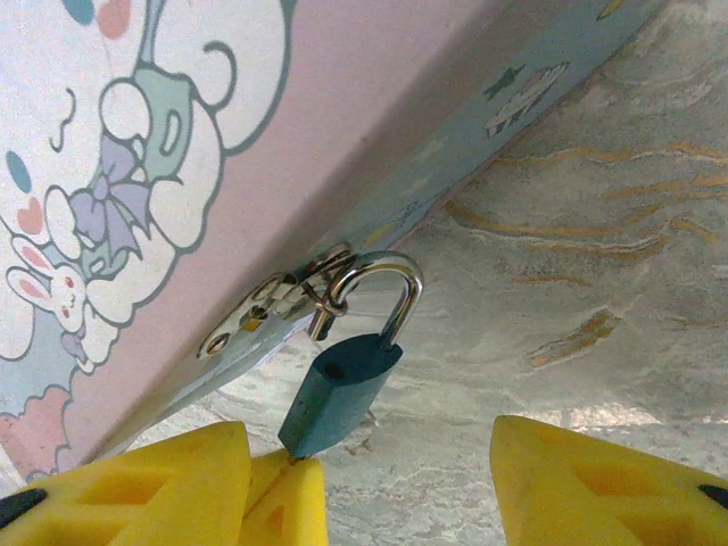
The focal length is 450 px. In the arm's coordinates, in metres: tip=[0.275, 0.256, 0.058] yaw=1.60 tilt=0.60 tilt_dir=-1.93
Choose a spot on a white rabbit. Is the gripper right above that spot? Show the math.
White rabbit: at (64, 300)
Spot straight below the gripper: (447, 367)
Offset right in the image ~ -0.044 m
Offset up in the image ~ 0.033 m
Image right, in the arm's axes = (cos(yaw), sin(yaw)) = (cos(1.60), sin(1.60)) = (-0.029, 1.000)
Image up, in the arm's axes = (-sin(yaw), cos(yaw)) = (-1.000, -0.029)
Move = offset right * image right + offset up * image up = -0.044 * (-0.029, 1.000) + 0.033 * (-1.000, -0.029) = (-0.032, -0.045) m
Target = tip + move = (0.275, 0.256) + (-0.032, -0.045) = (0.243, 0.211) m
Length of the move = sqrt((-0.032)**2 + (-0.045)**2) = 0.055 m
Lined up (within 0.02 m)? 0.055 >= 0.02, so no
